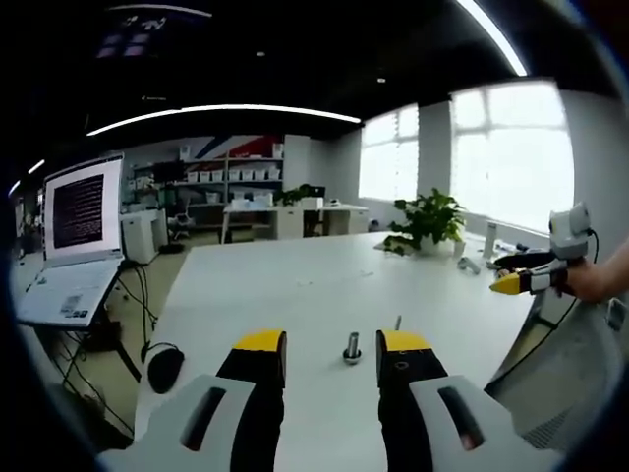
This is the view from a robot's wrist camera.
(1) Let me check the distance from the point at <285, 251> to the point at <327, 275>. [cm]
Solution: 34.9 cm.
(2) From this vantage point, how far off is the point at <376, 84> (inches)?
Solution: 110.9 in.
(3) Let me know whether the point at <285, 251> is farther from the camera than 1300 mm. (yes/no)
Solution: No.
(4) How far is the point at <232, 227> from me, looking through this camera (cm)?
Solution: 443.3 cm.
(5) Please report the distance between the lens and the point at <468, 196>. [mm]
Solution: 2200 mm.
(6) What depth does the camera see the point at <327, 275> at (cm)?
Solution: 75.5 cm.
